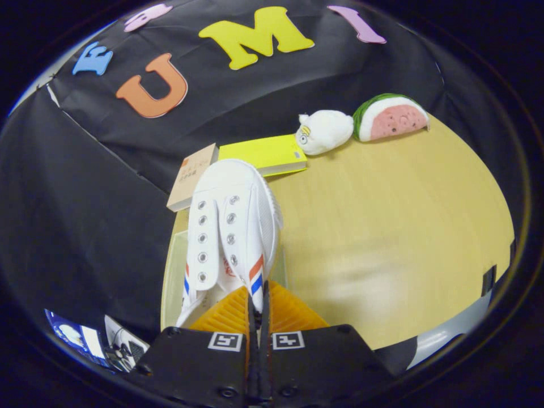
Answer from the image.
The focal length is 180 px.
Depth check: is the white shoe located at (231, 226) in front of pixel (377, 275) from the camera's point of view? yep
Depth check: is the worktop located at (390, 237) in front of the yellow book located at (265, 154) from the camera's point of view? yep
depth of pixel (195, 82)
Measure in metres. 0.513 metres.
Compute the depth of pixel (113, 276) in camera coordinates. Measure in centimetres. 56.4 centimetres, roughly.
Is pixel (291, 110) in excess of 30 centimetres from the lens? yep
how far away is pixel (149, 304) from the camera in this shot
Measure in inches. Approximately 26.8 inches.
